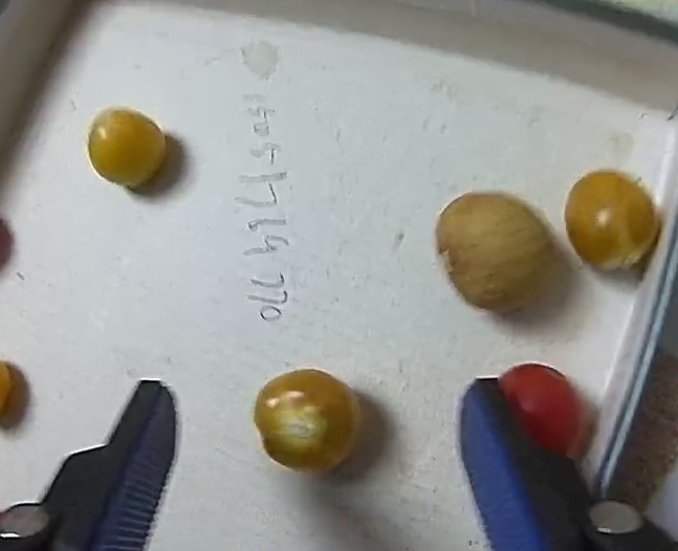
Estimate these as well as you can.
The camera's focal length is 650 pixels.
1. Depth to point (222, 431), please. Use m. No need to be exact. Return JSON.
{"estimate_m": 0.16}
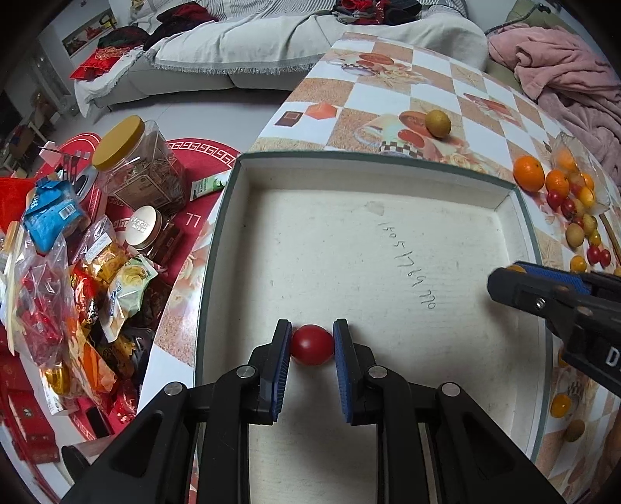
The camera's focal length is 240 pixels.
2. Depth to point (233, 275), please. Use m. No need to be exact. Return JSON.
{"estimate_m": 0.14}
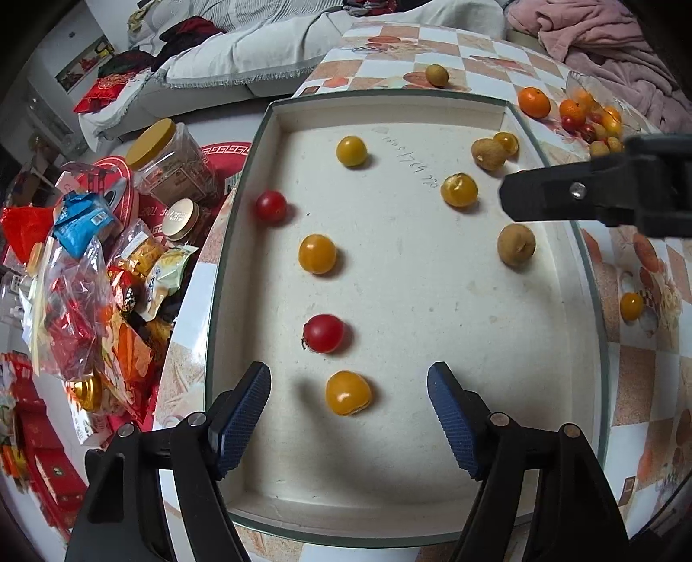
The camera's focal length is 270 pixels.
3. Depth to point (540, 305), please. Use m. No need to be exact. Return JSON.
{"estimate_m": 0.13}
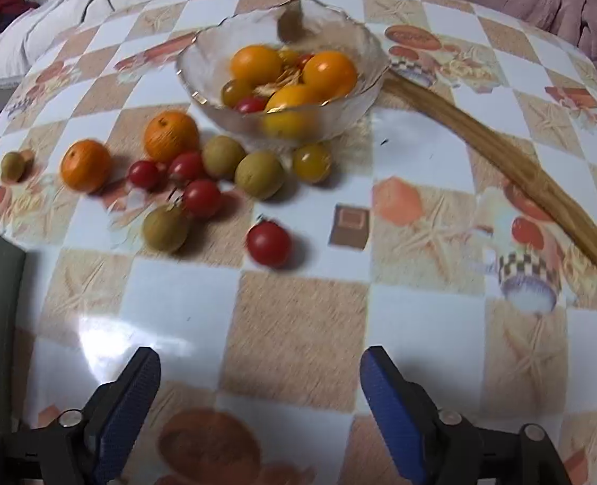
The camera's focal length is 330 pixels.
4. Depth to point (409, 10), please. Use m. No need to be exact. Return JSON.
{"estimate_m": 0.26}
